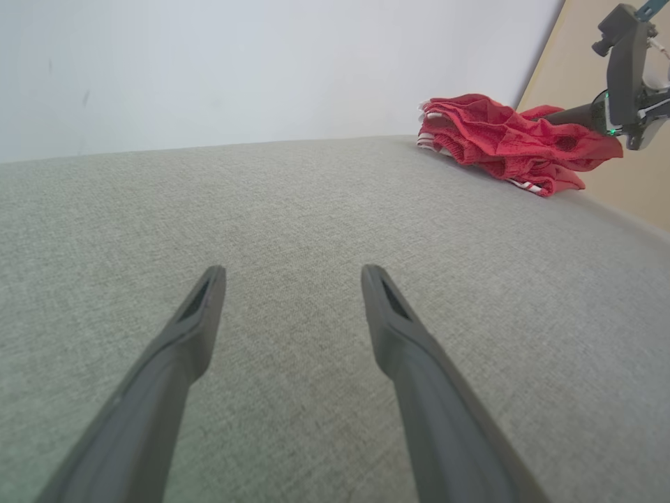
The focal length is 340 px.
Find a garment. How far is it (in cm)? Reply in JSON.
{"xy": [505, 142], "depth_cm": 31.8}
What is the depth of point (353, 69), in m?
0.58
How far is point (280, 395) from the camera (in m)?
0.10
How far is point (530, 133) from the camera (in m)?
0.32
